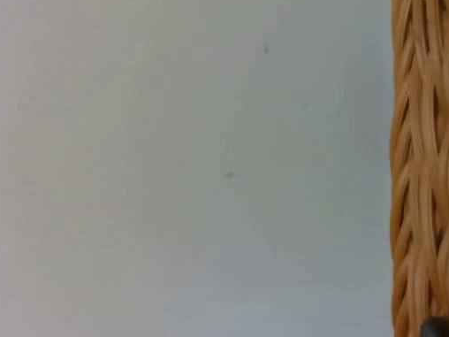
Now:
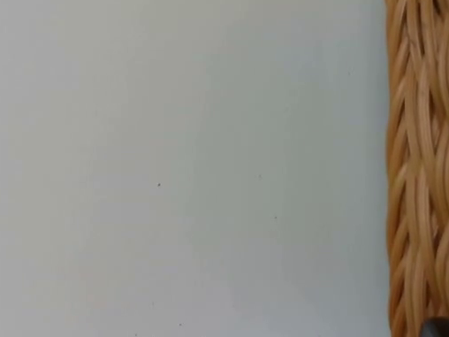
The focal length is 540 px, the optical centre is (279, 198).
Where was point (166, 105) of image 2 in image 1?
out of view
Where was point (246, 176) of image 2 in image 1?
[37, 278]
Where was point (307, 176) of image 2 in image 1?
[109, 266]
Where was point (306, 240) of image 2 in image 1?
[113, 328]
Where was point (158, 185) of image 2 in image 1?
out of view
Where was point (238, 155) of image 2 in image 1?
[26, 259]
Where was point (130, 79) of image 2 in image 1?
out of view
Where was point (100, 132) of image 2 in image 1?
out of view
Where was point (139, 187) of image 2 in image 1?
out of view
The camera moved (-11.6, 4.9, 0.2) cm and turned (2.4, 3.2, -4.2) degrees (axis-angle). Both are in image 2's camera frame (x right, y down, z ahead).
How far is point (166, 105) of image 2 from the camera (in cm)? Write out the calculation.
Match in image 1: out of view, so can't triangulate
Estimated depth ≈ 23.0 cm
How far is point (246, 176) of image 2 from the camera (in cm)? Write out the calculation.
Match in image 1: (37, 278)
Lens distortion: small
With the camera's turn undone = (37, 278) rotated by (-2.4, -3.2, 4.2) degrees = (-8, 284)
Shift in x = -8 − 246 = -254 px
Pixels from centre = -8 − 279 = -287 px
Depth = (focal length × move right − pixels from centre × move ahead) ÷ shift = (540 × (-11.6) − (-287) × 0.2) ÷ (-254) = (-6264 − (-57.4)) ÷ (-254) = -6206.6 ÷ (-254) = 24.4 cm
